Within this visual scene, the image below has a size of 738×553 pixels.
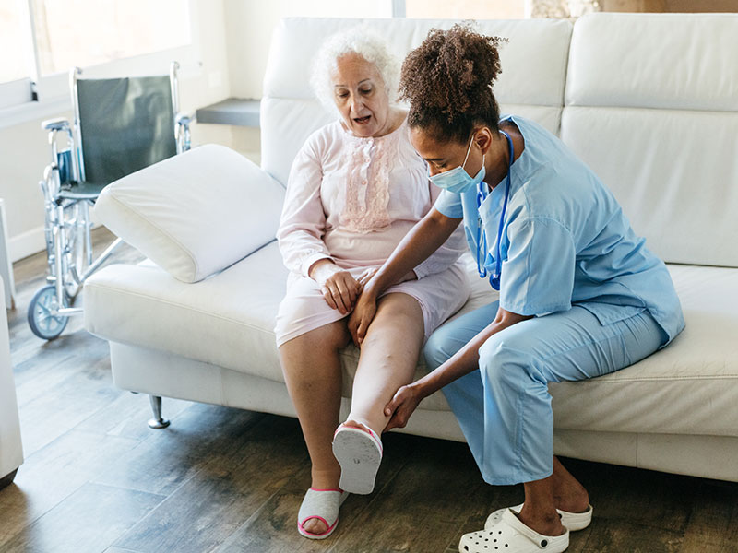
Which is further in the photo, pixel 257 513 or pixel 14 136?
pixel 14 136

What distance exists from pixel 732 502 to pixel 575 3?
5.90ft

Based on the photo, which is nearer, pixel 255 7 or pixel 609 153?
pixel 609 153

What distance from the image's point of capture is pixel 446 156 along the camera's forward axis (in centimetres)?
171

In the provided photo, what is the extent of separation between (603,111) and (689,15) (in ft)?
1.09

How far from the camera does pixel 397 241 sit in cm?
216

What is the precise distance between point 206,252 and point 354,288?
0.45 meters

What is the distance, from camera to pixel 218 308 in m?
2.15

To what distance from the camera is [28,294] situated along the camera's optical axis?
3418mm

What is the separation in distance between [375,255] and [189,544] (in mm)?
771

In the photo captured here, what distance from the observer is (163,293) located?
221 centimetres

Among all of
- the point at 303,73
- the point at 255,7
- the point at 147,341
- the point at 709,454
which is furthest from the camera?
the point at 255,7

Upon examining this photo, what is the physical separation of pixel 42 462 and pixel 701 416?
1.56 metres

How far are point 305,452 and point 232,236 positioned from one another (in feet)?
1.93

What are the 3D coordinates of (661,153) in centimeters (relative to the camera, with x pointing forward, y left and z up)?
(232, -75, 31)

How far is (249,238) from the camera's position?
8.03 feet

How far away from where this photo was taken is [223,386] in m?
2.27

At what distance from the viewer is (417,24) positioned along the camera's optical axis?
2.58 metres

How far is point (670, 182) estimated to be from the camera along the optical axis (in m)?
2.32

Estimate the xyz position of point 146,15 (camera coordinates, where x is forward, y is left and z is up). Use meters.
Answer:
(4.34, 1.06, 1.24)

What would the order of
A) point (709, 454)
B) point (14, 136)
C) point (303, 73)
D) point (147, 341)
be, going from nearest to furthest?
1. point (709, 454)
2. point (147, 341)
3. point (303, 73)
4. point (14, 136)

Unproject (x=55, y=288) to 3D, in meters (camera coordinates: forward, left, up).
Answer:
(3.06, 1.05, -0.04)

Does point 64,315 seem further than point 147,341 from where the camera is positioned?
Yes
